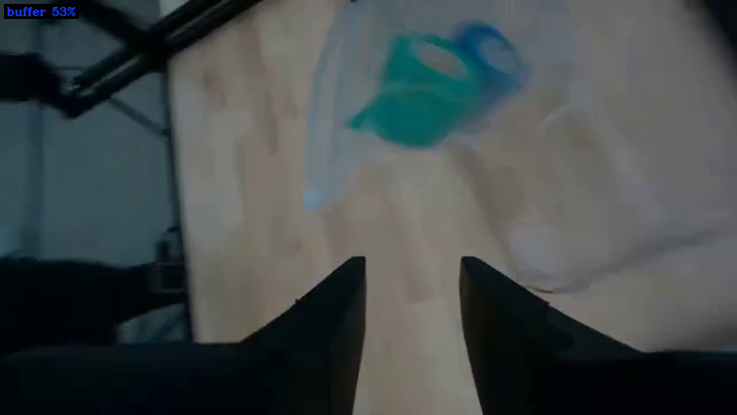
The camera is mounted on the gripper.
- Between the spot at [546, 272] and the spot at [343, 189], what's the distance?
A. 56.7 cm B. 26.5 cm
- B
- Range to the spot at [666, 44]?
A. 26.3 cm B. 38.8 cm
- B
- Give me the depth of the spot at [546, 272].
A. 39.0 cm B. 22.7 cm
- A
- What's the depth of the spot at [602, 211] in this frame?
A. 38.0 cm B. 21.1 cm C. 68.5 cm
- A
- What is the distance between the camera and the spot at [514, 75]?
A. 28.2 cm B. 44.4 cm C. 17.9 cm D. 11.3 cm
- B
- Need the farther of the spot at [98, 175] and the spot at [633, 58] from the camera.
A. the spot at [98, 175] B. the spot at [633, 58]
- A
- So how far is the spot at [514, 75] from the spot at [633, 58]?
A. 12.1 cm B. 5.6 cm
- A
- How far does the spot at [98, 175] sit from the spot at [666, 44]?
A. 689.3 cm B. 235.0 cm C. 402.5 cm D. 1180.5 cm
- B
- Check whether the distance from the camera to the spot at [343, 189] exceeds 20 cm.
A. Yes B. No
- A
